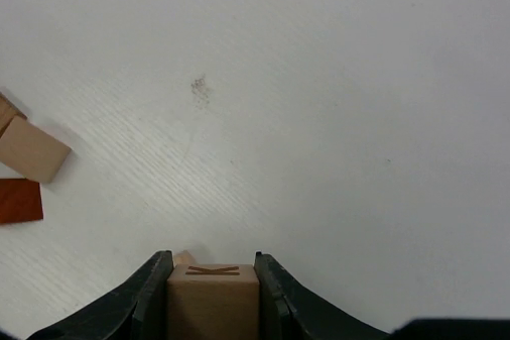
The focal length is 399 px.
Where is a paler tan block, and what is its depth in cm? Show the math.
Pixel: (32, 149)
Edges: (3, 135), (58, 169)
Apparent size = √((58 − 3)² + (169 − 135)²) = 65 px
Real size ≈ 3.8 cm
Distance from the camera = focal length × real size / apparent size = 399 × 3.8 / 65 = 23.3 cm
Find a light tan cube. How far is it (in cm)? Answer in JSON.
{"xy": [213, 320], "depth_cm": 11.7}
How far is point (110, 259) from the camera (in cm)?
26.9
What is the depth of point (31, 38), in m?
0.276
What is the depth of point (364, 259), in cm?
27.2
